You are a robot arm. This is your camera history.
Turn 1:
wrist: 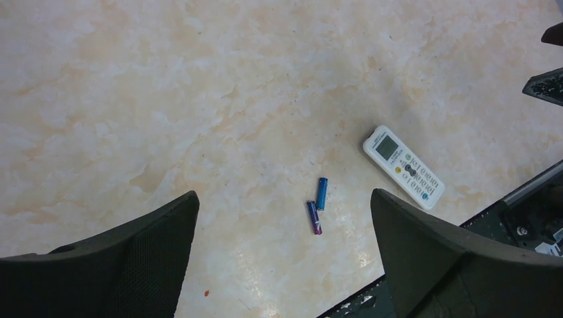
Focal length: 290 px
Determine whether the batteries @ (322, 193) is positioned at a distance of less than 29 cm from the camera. No
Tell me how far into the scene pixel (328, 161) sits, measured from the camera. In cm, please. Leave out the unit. 39.1
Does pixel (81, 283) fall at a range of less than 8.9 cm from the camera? Yes
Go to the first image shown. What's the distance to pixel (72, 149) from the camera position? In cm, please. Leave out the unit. 32.5
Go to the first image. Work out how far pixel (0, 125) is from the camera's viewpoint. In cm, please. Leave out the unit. 31.3
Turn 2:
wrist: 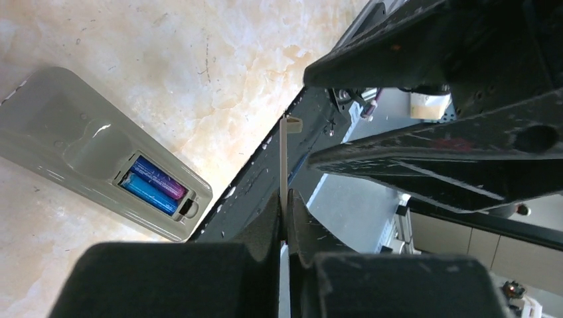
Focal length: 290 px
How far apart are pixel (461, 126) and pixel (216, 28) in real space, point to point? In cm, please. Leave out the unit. 19.1
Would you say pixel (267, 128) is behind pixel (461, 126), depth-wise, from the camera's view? Yes
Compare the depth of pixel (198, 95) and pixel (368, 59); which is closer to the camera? pixel (368, 59)
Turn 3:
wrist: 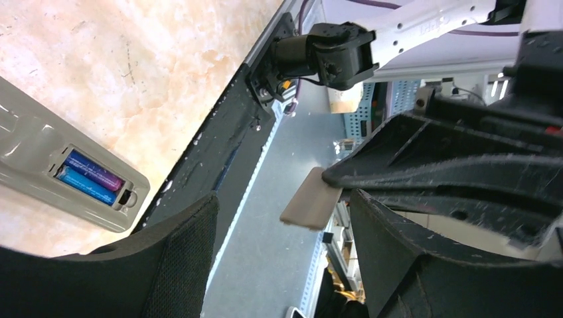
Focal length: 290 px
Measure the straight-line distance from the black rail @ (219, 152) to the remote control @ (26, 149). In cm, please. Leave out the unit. 20.1
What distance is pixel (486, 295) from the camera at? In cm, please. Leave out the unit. 5.4
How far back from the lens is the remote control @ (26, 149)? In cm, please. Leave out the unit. 16.0
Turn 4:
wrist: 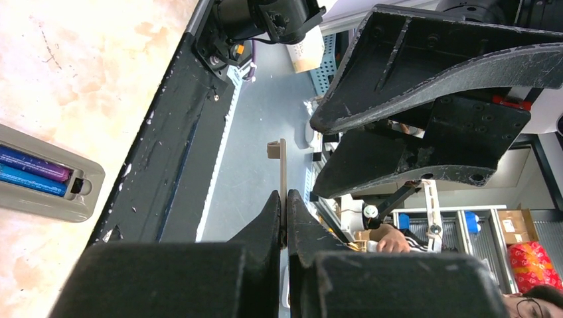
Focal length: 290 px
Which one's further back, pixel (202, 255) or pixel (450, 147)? pixel (450, 147)
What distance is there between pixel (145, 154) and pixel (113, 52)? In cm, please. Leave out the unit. 10.2
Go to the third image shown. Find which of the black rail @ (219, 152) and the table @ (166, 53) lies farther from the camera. black rail
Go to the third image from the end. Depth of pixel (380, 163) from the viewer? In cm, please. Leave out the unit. 12.1
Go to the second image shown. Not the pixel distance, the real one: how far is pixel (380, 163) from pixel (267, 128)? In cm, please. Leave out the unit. 18.2
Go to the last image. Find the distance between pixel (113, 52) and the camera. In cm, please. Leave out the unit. 27.2
